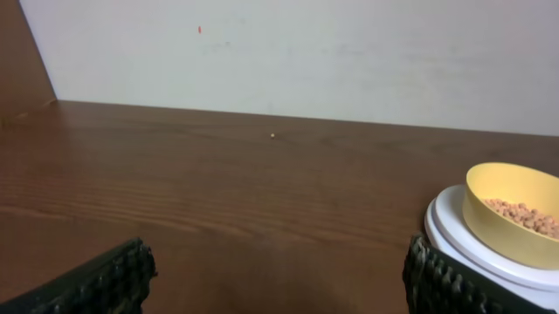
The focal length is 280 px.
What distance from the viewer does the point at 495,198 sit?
322mm

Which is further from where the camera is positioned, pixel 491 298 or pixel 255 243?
pixel 255 243

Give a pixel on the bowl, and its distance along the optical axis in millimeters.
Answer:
(512, 194), 318 millimeters

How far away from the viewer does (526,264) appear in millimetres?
252

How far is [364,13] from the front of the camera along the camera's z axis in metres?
0.50

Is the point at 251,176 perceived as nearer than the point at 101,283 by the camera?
No

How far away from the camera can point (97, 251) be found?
0.29 meters

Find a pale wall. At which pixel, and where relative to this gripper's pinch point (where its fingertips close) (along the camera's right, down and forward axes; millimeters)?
(288,52), offset (14, -236, 451)

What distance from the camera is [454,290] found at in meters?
0.07

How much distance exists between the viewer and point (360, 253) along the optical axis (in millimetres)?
305

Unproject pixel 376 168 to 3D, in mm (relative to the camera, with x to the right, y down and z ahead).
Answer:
(149, 18, 450)

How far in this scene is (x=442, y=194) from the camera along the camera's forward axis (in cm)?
34.0

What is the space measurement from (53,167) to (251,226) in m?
0.32

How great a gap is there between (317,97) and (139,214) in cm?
39.9

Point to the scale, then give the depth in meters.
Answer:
(458, 237), 0.281 meters

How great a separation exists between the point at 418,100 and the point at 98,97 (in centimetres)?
69.0

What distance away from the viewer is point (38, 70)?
0.59m

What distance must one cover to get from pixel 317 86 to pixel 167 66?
0.31 metres

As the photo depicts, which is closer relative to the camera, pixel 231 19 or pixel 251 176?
pixel 251 176

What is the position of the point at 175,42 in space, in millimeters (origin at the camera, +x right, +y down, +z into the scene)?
(-209, -226, 553)
